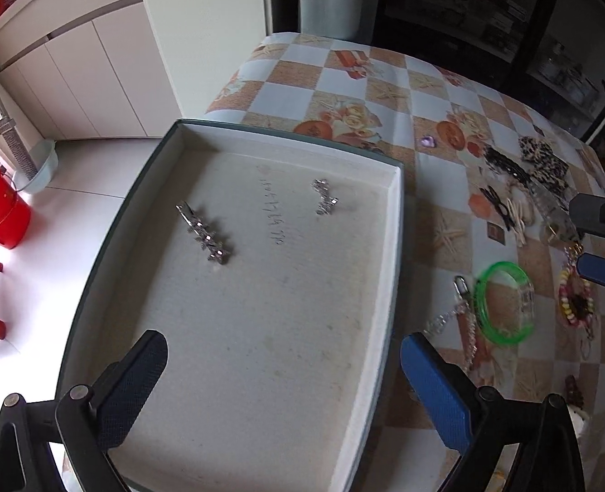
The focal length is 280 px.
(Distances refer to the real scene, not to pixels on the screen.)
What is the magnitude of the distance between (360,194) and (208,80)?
0.52 m

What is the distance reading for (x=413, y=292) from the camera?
210 mm

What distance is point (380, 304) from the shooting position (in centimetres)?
19.6

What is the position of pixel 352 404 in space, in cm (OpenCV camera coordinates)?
(3.7, 11.1, 17.2)

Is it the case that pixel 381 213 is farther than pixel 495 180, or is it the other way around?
pixel 495 180

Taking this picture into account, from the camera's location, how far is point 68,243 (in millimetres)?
817

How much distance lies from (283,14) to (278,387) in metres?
0.56

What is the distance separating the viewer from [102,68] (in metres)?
0.60

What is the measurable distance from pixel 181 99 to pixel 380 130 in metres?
0.56

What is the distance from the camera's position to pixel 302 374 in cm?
17.8

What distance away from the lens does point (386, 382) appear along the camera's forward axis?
0.595ft

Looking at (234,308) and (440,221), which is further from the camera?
(440,221)

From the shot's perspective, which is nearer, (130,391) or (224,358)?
(130,391)

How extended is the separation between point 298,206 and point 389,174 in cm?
8.5

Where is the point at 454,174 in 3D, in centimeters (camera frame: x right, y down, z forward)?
(16.6, -7.7, 26.5)

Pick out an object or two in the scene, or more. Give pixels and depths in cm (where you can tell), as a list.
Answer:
- star hair clip [202,233]: 20.5 cm
- green bangle [504,300]

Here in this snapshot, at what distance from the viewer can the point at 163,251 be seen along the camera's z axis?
206 millimetres

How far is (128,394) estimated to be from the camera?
0.07m
